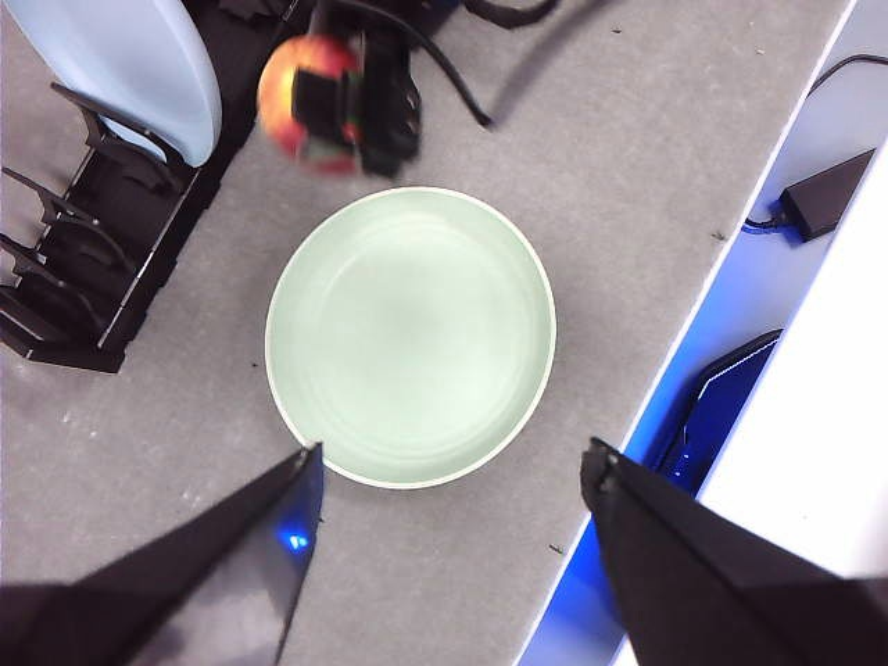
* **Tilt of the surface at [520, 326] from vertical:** 76 deg
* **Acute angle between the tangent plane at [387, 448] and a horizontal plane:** 18 deg
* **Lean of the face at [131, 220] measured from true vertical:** 87 deg
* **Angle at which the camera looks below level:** 72 deg
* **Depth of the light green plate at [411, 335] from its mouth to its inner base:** 2.0 cm
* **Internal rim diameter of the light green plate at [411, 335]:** 19.0 cm
